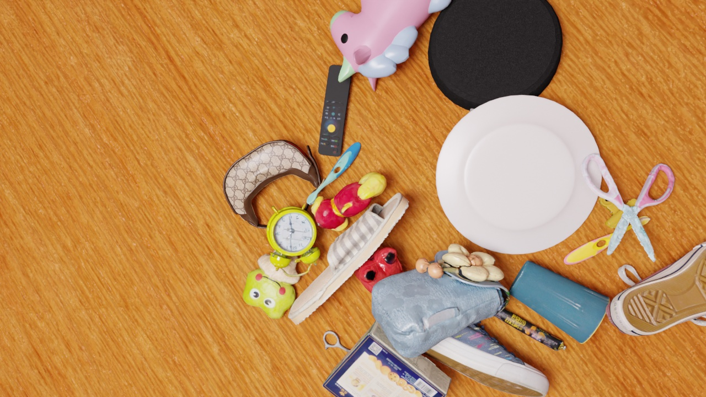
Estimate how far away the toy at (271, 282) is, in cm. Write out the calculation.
Edges: (291, 260), (277, 319)
True size across the view: about 10.2 cm
Size in pixels = sqrt((291 - 277)^2 + (319 - 260)^2) = 61 px
Focal length: about 510 px
Depth = focal length * true size / size in pixels = 510 * 10.2 / 61 = 85.3 cm
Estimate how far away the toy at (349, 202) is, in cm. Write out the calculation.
Edges: (315, 219), (386, 185)
True size across the view: about 12.6 cm
Size in pixels = sqrt((386 - 315)^2 + (219 - 185)^2) = 79 px
Depth = focal length * true size / size in pixels = 510 * 12.6 / 79 = 81.3 cm
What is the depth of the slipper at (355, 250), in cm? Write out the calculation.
Edges: (288, 315), (405, 198)
True size across the view: about 26.1 cm
Size in pixels = sqrt((405 - 288)^2 + (315 - 198)^2) = 165 px
Depth = focal length * true size / size in pixels = 510 * 26.1 / 165 = 80.7 cm
